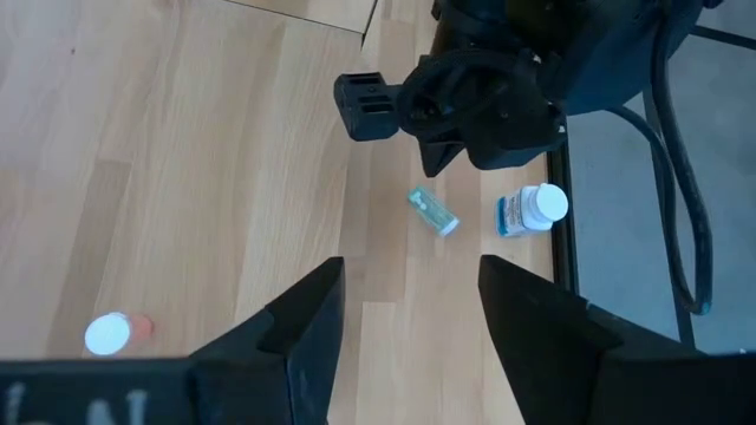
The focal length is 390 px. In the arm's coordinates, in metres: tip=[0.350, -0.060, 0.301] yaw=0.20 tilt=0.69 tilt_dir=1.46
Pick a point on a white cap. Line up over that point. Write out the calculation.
White cap: pixel (109, 331)
Spot straight below the gripper: (315, 311)
Gap right in the picture: about -0.151 m
Gap up in the picture: about -0.017 m
Picture right, in the arm's axes = (cos(yaw), sin(yaw)) = (cos(0.20), sin(0.20)) = (0.980, 0.199)
Picture up, in the arm's axes = (-sin(yaw), cos(yaw)) = (-0.199, 0.980)
Move = gap right * picture right + gap up * picture up = -0.151 * (0.980, 0.199) + (-0.017) * (-0.199, 0.980) = (-0.145, -0.047) m
New position = tip + move = (0.350, -0.060) + (-0.145, -0.047) = (0.205, -0.107) m
Distance to move = sqrt((-0.145)^2 + (-0.047)^2) = 0.152 m
Lined up already (within 0.02 m)? 0.152 >= 0.02, so no
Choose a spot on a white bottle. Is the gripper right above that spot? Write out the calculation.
White bottle: pixel (528, 210)
Spot straight below the gripper: (315, 311)
Gap right in the picture: about 0.216 m
Gap up in the picture: about 0.104 m
Picture right, in the arm's axes = (cos(yaw), sin(yaw)) = (cos(0.20), sin(0.20)) = (0.980, 0.199)
Picture up, in the arm's axes = (-sin(yaw), cos(yaw)) = (-0.199, 0.980)
Move = gap right * picture right + gap up * picture up = 0.216 * (0.980, 0.199) + 0.104 * (-0.199, 0.980) = (0.191, 0.145) m
New position = tip + move = (0.350, -0.060) + (0.191, 0.145) = (0.541, 0.085) m
Distance to move = sqrt(0.191^2 + 0.145^2) = 0.240 m
Lined up (within 0.02 m)? 0.240 >= 0.02, so no
